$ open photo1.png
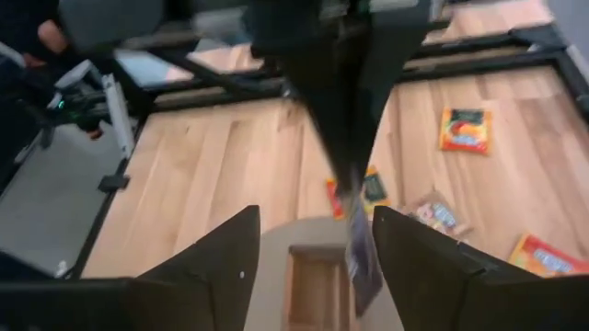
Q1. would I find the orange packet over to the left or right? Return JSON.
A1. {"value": "right"}

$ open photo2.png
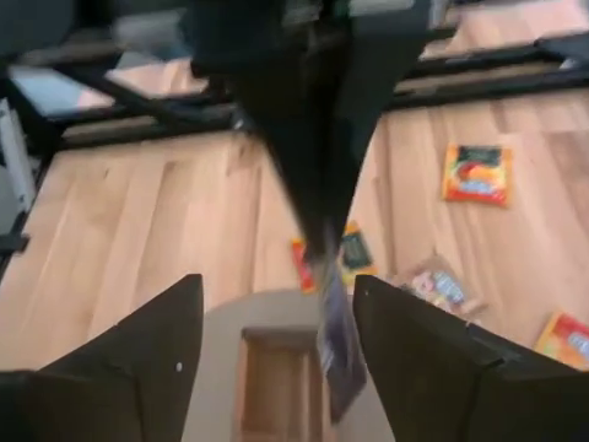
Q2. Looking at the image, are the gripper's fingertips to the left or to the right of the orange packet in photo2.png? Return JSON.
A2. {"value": "left"}

